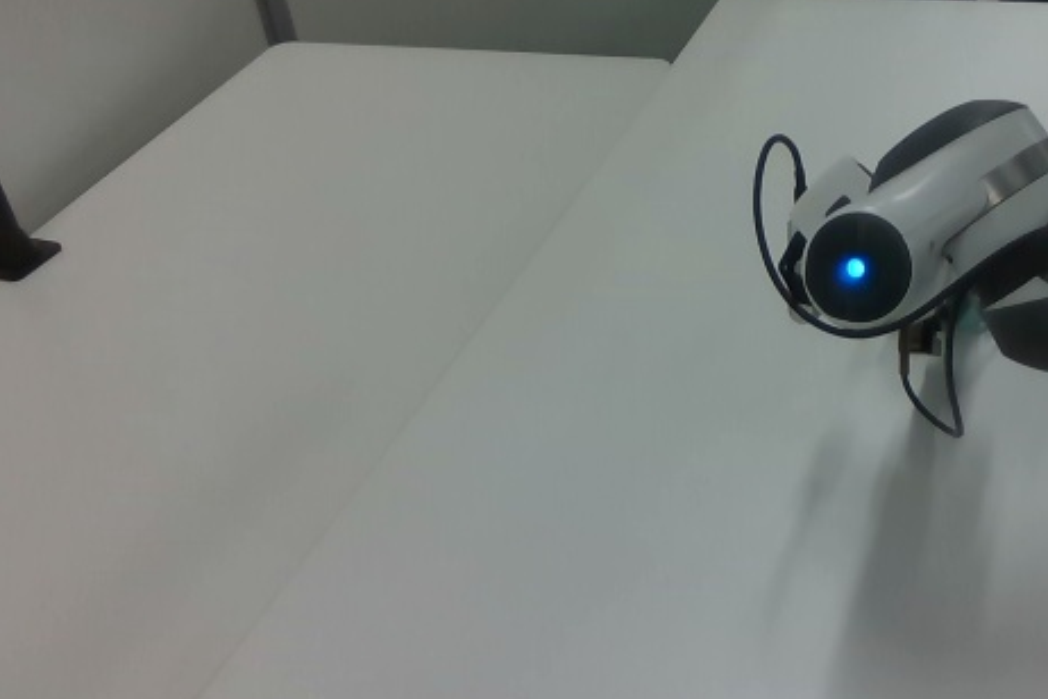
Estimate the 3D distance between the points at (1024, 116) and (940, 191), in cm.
7.5
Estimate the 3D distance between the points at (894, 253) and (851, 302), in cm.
4.1
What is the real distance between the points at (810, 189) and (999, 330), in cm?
19.5
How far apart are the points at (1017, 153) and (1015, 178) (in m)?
0.016
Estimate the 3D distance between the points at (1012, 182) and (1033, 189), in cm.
1.3
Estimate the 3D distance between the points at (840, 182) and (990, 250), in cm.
17.0
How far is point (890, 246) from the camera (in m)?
0.832
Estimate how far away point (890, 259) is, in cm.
83.3
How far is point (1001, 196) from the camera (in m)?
0.842
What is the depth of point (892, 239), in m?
0.831
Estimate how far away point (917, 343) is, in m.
1.078
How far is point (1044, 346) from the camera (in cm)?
84.5
